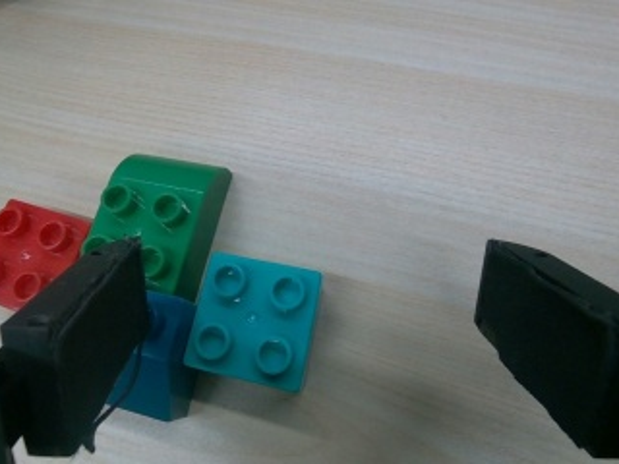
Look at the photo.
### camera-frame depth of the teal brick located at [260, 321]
About 11.0 centimetres

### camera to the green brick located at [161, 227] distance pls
About 12.0 centimetres

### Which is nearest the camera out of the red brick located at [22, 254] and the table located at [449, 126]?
The red brick

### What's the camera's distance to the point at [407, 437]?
About 11.9 centimetres

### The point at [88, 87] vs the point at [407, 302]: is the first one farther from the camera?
Yes

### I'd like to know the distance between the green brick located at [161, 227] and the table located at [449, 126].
About 10.2 centimetres

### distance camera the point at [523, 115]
About 14.8 centimetres

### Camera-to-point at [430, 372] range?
About 12.4 centimetres

